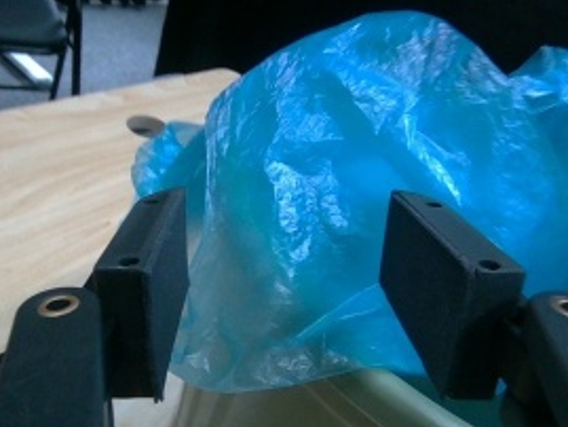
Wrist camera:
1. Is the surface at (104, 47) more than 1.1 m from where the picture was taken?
Yes
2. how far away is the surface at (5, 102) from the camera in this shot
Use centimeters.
143.8 cm
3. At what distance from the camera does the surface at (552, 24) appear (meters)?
1.110 m
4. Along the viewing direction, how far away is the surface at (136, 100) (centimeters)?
56.0 cm
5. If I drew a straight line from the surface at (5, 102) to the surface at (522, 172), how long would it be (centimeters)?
165.9 cm
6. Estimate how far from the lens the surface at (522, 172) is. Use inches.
6.5 in
